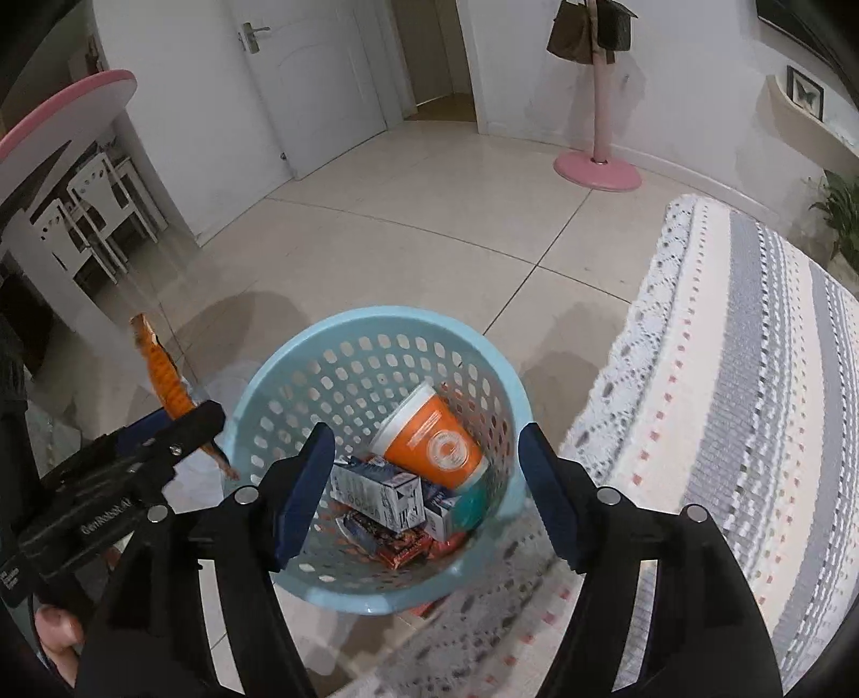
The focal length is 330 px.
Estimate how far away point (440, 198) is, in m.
1.110
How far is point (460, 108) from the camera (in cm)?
195.4
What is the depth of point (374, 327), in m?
0.332
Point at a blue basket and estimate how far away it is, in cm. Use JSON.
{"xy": [347, 369], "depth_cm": 36.7}
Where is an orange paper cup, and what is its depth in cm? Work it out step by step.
Pixel: (422, 437)
Edge pixels: (394, 411), (470, 487)
Size in pixels = sqrt((470 - 394)**2 + (487 - 411)**2) = 107 px
True size ~ 11.8 cm
Distance = focal length * true size / size in pixels = 330 * 11.8 / 107 = 36.4 cm
